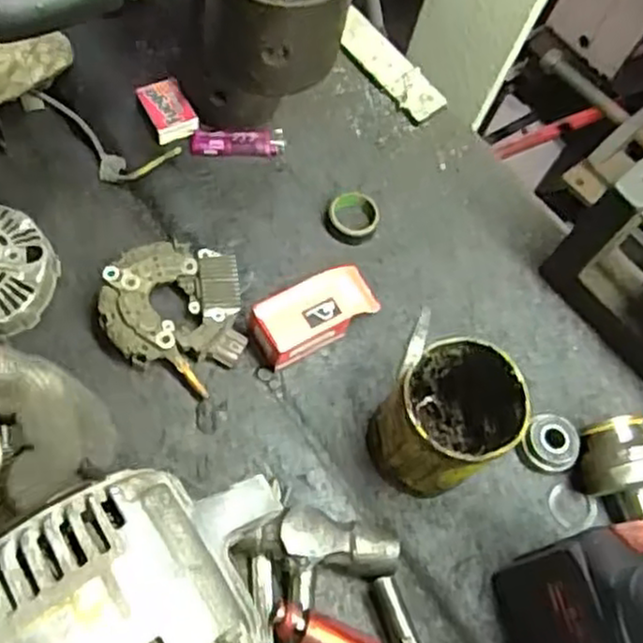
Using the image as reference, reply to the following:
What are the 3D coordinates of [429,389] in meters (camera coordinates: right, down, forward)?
(0.074, 0.046, 0.522)

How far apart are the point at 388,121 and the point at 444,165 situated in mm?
66

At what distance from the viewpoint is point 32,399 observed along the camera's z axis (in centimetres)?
28.4

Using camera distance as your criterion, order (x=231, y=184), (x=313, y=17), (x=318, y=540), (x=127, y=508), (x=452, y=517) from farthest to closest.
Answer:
(x=231, y=184), (x=452, y=517), (x=318, y=540), (x=313, y=17), (x=127, y=508)

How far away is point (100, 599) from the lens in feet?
0.852

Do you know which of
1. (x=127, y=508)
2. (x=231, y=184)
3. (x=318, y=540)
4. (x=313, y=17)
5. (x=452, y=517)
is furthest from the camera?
(x=231, y=184)

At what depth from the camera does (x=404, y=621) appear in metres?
0.466

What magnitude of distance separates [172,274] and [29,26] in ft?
0.701

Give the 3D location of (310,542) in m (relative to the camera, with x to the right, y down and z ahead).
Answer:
(-0.009, 0.140, 0.473)

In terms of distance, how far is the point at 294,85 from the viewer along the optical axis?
45.2cm

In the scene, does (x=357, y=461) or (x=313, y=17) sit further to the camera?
(x=357, y=461)

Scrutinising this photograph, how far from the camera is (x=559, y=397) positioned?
0.574 m

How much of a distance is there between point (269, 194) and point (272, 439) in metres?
0.208

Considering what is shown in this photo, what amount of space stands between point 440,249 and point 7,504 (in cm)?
41.6

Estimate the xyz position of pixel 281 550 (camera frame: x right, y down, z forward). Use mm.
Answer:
(-28, 144, 468)

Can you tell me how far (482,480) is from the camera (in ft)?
1.761

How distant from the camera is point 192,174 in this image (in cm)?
60.5

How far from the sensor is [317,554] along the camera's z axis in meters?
0.471

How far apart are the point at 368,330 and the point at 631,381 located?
203mm

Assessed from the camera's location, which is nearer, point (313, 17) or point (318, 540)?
point (313, 17)

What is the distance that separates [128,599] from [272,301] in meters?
0.285

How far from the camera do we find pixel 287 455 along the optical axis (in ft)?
1.716
